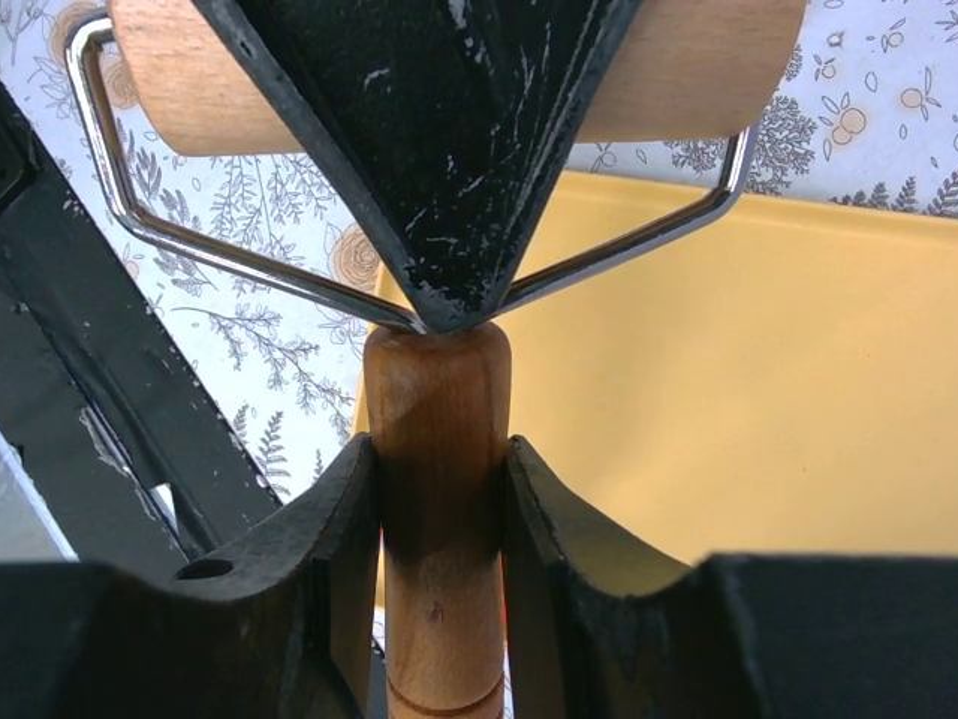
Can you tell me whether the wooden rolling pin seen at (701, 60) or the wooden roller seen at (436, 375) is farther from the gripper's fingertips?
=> the wooden rolling pin
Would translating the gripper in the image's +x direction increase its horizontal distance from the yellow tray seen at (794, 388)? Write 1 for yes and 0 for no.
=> 0
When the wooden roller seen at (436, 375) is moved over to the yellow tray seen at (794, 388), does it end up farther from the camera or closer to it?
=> farther
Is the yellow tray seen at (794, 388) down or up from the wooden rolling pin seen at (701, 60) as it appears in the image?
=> down
